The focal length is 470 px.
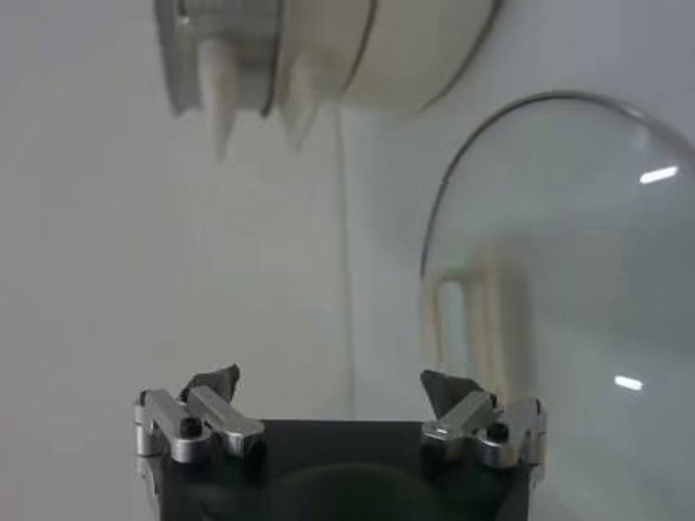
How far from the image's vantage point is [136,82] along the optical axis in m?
0.609

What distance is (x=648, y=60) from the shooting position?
221mm

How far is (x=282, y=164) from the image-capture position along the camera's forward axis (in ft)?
2.165

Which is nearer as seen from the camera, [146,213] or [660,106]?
[660,106]

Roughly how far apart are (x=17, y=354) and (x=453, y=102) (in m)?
0.607

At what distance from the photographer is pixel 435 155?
1.351 ft

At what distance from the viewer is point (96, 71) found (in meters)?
0.595

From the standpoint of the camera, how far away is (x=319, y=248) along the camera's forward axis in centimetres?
67.4

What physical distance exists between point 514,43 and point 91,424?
648mm

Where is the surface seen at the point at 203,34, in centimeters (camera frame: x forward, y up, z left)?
(27.1, 13.4, 8.6)

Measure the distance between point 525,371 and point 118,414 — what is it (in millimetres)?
538

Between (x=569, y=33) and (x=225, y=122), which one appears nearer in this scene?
(x=569, y=33)

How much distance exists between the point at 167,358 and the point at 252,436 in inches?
20.69

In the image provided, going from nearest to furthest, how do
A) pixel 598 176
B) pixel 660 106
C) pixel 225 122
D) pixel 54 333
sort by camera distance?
pixel 660 106, pixel 598 176, pixel 225 122, pixel 54 333

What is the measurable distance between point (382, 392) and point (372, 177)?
26.1 cm

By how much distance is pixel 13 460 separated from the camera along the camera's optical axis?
57.6 centimetres

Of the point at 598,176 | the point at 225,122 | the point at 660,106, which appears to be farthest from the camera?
the point at 225,122

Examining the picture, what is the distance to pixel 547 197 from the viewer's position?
28.6cm

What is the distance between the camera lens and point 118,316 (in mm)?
607

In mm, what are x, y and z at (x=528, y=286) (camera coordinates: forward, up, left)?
(307, -17, -115)

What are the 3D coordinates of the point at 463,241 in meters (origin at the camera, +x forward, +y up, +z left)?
(0.376, 0.015, -0.091)

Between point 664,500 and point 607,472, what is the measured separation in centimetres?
3.1

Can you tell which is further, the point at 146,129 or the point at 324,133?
the point at 324,133
